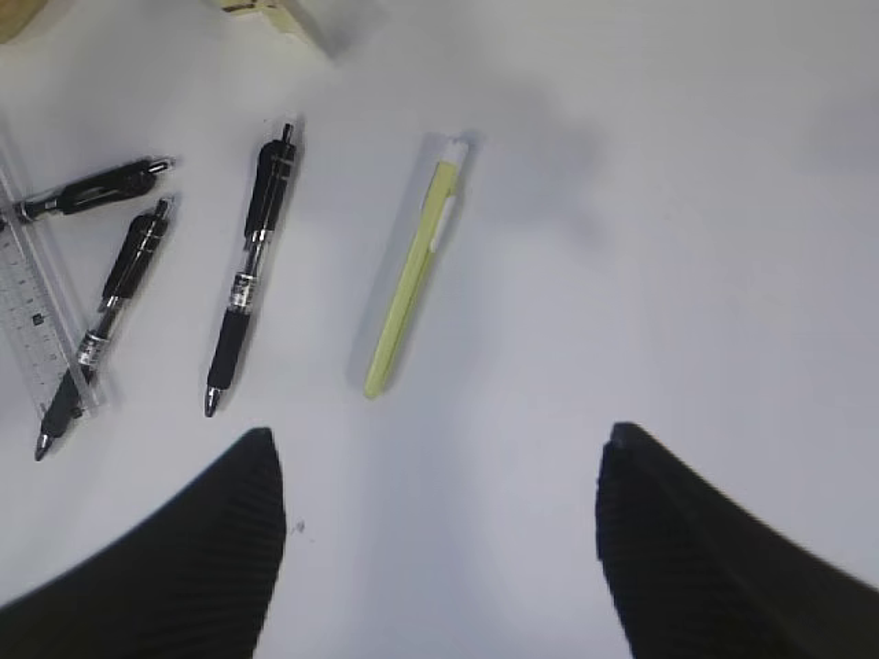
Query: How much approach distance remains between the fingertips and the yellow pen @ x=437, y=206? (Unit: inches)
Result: Around 7.9 inches to go.
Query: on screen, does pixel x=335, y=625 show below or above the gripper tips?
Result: Pixel x=335, y=625 appears below the gripper tips in the image.
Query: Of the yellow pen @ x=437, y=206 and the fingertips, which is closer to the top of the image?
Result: The yellow pen @ x=437, y=206 is nearer the top of the image than the fingertips.
